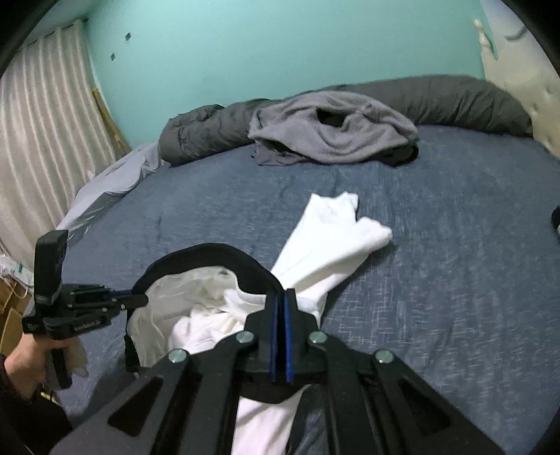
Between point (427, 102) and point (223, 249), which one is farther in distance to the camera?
point (427, 102)

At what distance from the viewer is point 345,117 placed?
58.2 cm

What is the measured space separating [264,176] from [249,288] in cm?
45.7

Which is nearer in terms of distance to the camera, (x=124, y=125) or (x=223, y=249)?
(x=223, y=249)

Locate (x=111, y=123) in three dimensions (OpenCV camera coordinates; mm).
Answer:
(-1596, -1114, 1345)

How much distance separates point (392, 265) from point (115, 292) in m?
0.364

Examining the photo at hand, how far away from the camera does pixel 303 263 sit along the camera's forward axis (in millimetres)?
264

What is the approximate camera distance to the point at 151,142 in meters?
1.468

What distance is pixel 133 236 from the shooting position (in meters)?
0.548

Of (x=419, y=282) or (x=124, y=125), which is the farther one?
(x=124, y=125)

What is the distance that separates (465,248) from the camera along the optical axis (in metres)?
0.222

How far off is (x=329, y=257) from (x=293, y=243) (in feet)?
0.275

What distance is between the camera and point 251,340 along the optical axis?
7.8 cm

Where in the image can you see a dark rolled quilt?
(473, 102)

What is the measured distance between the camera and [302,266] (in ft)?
0.853

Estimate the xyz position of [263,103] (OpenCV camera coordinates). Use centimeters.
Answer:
(-7.4, -63.2, 84.5)

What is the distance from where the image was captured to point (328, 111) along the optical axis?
58.0 cm

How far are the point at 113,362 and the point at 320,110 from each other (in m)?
0.820
